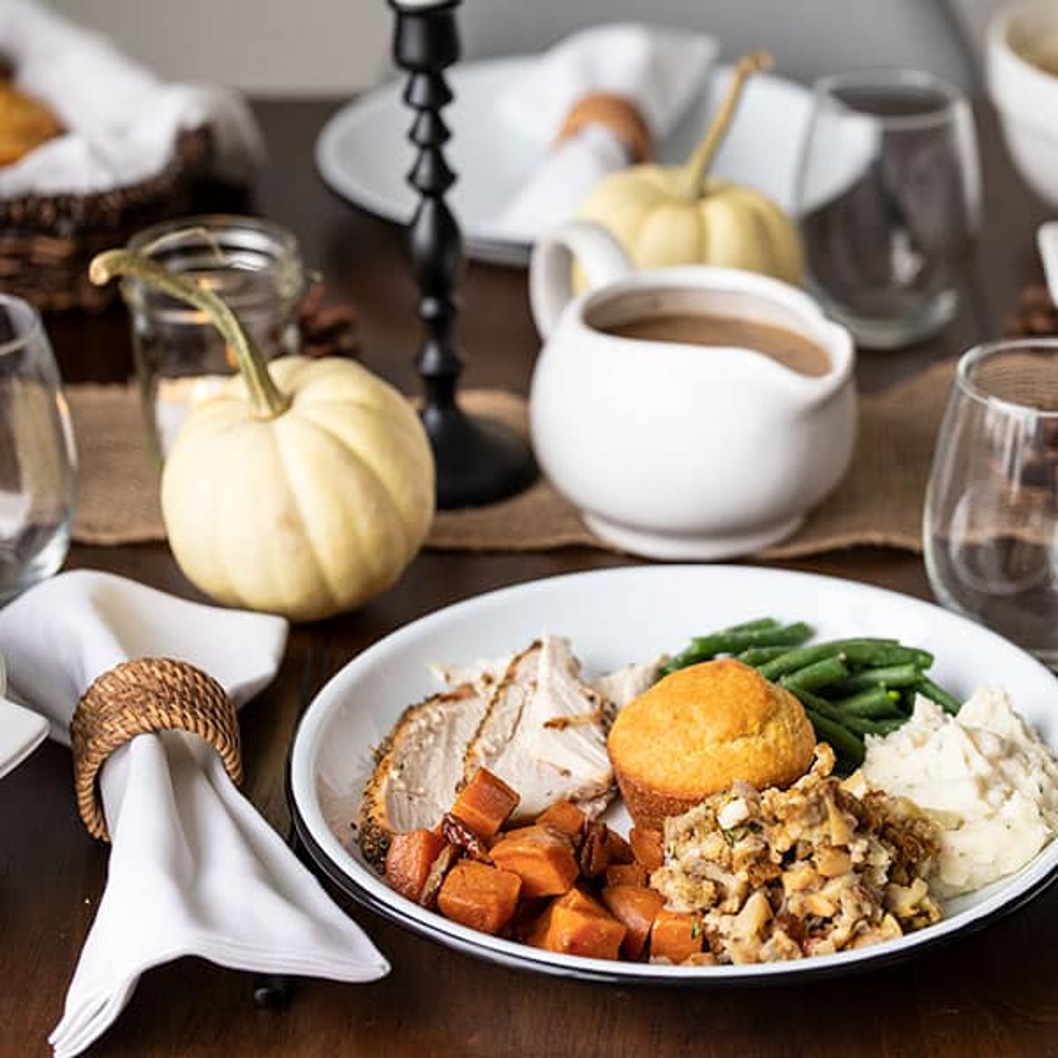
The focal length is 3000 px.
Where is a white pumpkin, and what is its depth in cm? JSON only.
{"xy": [291, 476], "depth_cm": 104.3}
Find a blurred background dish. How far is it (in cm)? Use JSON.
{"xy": [517, 154], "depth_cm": 143.4}
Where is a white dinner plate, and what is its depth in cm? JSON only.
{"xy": [635, 637], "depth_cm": 103.6}
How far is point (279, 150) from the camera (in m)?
1.494
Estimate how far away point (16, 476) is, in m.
1.058
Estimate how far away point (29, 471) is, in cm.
106.0
